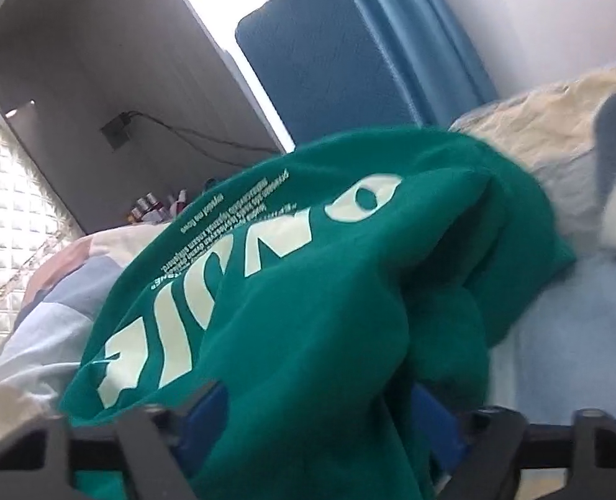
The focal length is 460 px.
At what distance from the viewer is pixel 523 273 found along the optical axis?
0.798 ft

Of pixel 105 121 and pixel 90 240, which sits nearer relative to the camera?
pixel 90 240

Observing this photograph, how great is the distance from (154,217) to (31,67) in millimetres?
655

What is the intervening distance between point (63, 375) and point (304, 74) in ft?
3.394

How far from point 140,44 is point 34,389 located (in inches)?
44.89

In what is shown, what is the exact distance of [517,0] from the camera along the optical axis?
1.743m

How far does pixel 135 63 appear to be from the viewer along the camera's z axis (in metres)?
1.329

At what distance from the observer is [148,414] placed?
0.298 feet

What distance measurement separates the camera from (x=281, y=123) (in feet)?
4.605

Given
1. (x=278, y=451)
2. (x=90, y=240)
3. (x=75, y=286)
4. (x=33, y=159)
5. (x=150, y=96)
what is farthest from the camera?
(x=150, y=96)

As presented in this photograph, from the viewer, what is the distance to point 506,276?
9.42 inches

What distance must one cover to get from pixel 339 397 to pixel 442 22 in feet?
6.800

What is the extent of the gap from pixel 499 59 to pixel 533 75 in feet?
0.595

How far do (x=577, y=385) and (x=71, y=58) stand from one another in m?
1.649

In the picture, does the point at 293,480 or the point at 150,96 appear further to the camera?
the point at 150,96

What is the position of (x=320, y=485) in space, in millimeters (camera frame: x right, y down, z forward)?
(4, 88, 158)

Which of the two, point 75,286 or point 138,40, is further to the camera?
point 138,40

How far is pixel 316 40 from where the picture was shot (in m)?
1.209

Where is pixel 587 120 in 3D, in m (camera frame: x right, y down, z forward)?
(0.300, -0.146, 0.421)

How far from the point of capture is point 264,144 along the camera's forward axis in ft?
4.686

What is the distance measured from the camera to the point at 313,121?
1.331 metres

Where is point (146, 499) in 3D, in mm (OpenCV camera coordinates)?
(-25, 37, 59)

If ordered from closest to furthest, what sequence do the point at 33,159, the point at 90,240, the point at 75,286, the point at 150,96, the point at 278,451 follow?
the point at 278,451 → the point at 75,286 → the point at 90,240 → the point at 33,159 → the point at 150,96
